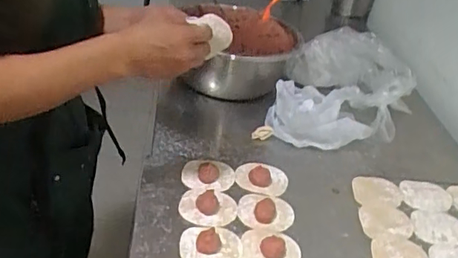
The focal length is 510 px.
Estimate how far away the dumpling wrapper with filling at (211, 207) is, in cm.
74.5
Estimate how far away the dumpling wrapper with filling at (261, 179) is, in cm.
81.1
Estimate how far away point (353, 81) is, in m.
0.94
